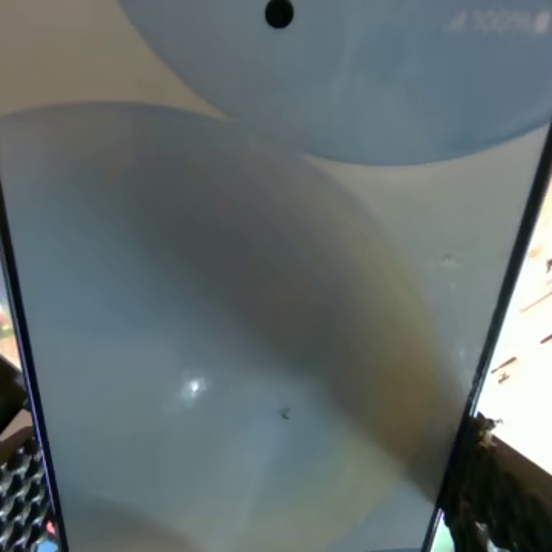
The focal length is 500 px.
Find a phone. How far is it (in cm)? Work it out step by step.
Position in the image: (267, 161)
Edges: (8, 276), (515, 276)
Size in pixels = 515 - 8 = 507 px
Real size ≈ 7.2 cm
Depth = focal length × real size / size in pixels = 500 × 7.2 / 507 = 7.1 cm
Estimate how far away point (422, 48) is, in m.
0.06
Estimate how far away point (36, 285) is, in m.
0.07
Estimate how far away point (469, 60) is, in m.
0.06
